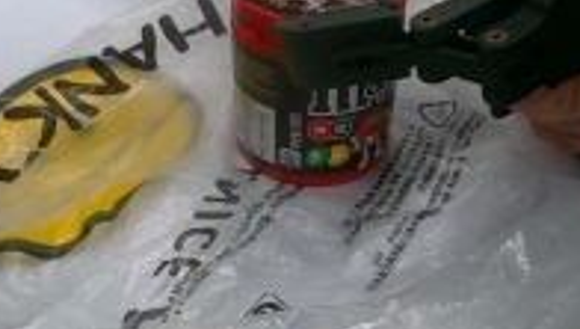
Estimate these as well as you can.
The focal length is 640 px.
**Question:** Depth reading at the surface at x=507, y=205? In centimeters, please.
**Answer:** 24.5

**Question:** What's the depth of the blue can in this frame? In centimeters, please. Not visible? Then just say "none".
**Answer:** none

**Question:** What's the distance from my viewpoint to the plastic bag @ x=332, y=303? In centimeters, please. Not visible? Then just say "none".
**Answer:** 20.7

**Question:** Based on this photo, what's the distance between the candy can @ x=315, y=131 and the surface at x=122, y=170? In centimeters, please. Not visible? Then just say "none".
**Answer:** 8.0

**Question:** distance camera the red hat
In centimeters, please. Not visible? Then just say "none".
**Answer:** none

